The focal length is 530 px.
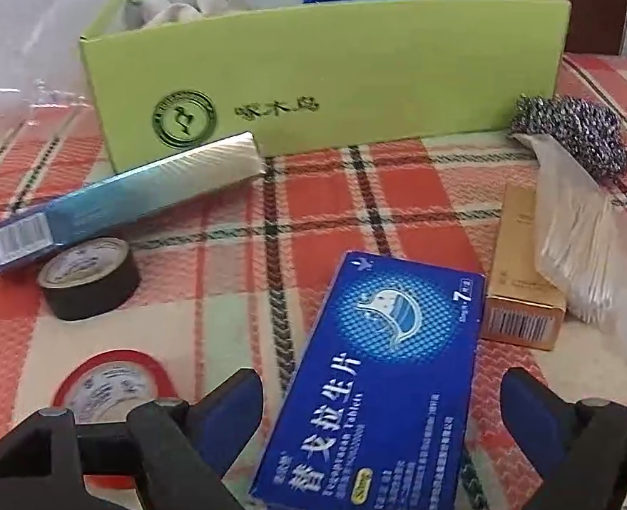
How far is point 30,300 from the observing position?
22.4 cm

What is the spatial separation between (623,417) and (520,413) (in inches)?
1.53

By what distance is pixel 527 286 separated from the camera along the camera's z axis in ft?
0.595

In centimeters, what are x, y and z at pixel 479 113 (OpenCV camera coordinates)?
(10.0, -8.7, 30.4)

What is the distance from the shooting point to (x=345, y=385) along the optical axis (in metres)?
0.158

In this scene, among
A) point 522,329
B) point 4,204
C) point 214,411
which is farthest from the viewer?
point 4,204

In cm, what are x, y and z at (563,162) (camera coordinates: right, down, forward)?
(11.6, -4.4, 22.6)

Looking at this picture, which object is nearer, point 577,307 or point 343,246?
point 577,307

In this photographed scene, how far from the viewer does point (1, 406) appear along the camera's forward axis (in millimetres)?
180

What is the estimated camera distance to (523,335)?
18.6cm

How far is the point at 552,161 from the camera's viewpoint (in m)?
0.219

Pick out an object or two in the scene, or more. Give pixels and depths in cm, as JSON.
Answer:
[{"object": "red tape roll", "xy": [114, 383], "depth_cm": 17.6}, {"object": "long blue-silver box", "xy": [118, 201], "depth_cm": 22.6}, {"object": "gold box", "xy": [524, 265], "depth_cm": 19.1}, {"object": "green box", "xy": [332, 80], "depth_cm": 27.4}, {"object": "blue tablet box", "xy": [381, 394], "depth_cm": 15.5}, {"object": "black tape roll", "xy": [89, 279], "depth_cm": 20.8}]

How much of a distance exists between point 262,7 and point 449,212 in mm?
236

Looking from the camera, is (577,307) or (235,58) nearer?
(577,307)

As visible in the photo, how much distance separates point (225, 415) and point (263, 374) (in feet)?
0.222

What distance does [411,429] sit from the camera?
0.145m

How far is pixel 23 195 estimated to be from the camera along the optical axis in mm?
288

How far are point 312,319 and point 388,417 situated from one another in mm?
66
